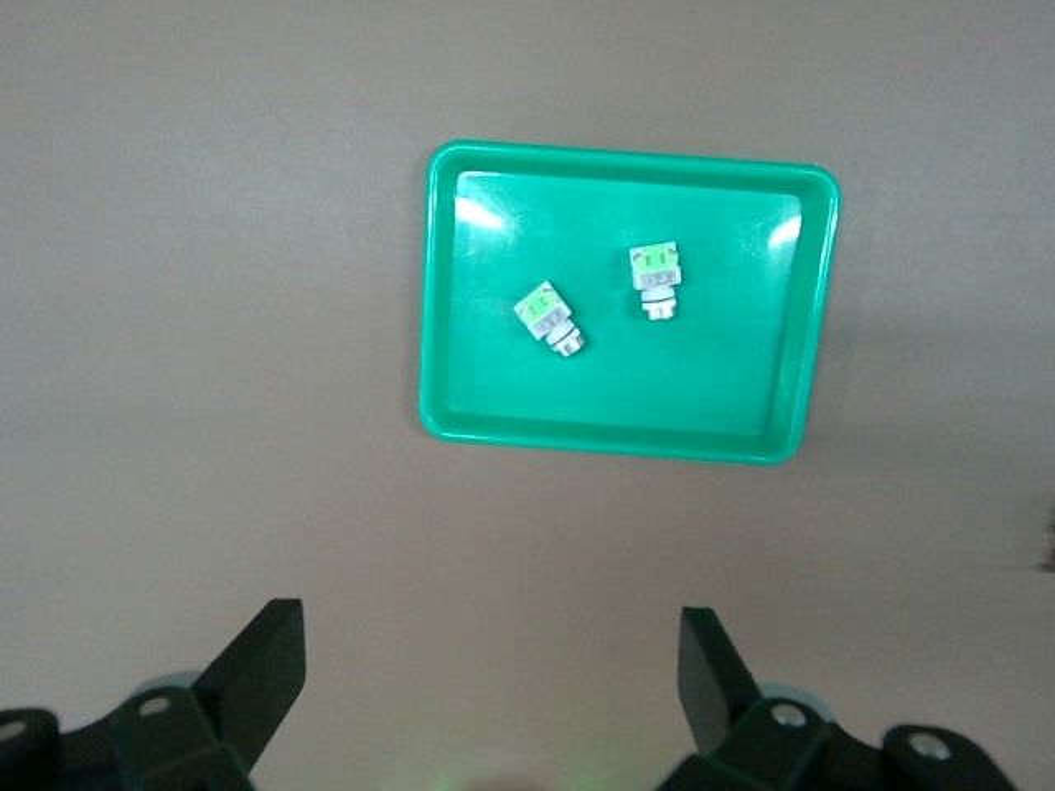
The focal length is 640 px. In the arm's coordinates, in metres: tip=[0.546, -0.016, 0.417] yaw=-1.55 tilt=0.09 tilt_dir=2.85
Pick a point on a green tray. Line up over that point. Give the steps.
Green tray: pixel (449, 328)
Spot straight below the gripper: (534, 391)
Gap right in the image ≈ -0.075 m
Gap up in the image ≈ 0.059 m
Image right, in the arm's axes = (cos(yaw), sin(yaw)) = (cos(-1.55), sin(-1.55)) = (0.021, -1.000)
Image up, in the arm's axes = (-sin(yaw), cos(yaw)) = (1.000, 0.021)
Move = gap right × image right + gap up × image up = -0.075 × (0.021, -1.000) + 0.059 × (1.000, 0.021) = (0.057, 0.076) m
New position = tip + move = (0.546, -0.016) + (0.057, 0.076) = (0.603, 0.060) m
Length of the move = √(0.057² + 0.076²) = 0.095 m
Already lined up (within 0.02 m)? 0.095 ≥ 0.02, so no
